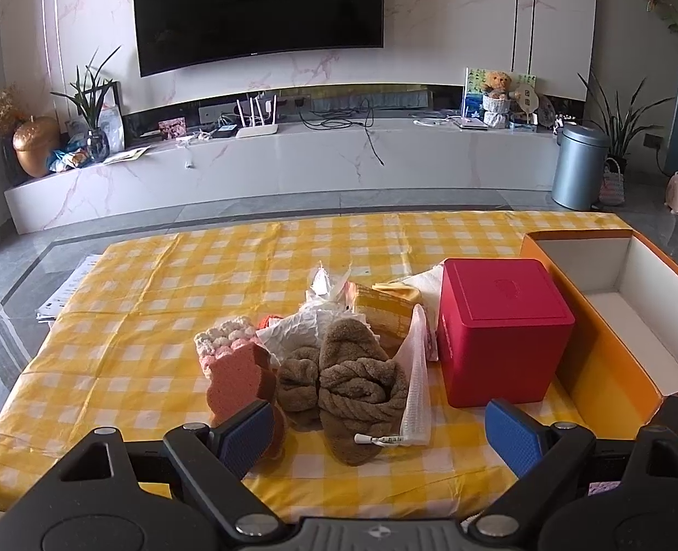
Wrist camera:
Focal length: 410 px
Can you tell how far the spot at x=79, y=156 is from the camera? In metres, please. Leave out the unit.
1.82

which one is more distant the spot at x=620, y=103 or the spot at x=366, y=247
spot at x=620, y=103

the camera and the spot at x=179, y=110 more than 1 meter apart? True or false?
true

